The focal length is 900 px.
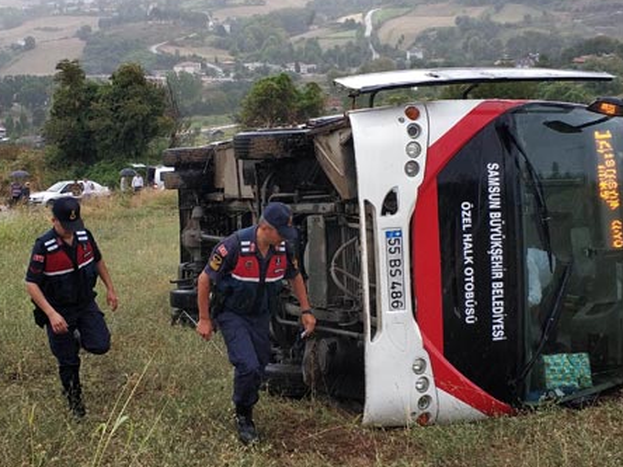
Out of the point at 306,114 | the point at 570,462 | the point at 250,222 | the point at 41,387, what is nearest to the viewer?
the point at 570,462

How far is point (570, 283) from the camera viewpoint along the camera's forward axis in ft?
18.0

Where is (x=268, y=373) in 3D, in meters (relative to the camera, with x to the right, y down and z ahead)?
(-0.29, 0.95, 6.12)

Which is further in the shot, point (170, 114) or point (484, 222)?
point (170, 114)

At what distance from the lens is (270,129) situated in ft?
23.2

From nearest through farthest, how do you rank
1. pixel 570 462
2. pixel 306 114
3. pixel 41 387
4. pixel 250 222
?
1. pixel 570 462
2. pixel 41 387
3. pixel 250 222
4. pixel 306 114

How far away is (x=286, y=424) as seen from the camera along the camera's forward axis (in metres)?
5.59

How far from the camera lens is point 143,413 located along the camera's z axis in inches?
218

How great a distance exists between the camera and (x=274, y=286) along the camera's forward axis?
17.7 ft

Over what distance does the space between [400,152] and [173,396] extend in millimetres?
2220

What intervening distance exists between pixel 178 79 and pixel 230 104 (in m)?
10.8

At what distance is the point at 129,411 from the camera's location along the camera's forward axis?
5.67 metres

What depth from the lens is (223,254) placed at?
524cm

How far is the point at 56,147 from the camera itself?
33322 millimetres

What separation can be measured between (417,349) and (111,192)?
76.7ft

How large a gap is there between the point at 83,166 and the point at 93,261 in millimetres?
28515

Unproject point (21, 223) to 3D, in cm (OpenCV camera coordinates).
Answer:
(-532, -18, 1623)

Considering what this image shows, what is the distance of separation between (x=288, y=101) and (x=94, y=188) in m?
8.43

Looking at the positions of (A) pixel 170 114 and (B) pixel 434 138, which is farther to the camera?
(A) pixel 170 114

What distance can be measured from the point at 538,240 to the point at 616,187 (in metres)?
0.63

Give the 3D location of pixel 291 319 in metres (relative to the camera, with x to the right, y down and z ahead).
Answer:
(-0.15, 0.61, 6.48)

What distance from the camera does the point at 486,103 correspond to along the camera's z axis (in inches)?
212

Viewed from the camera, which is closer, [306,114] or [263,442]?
[263,442]
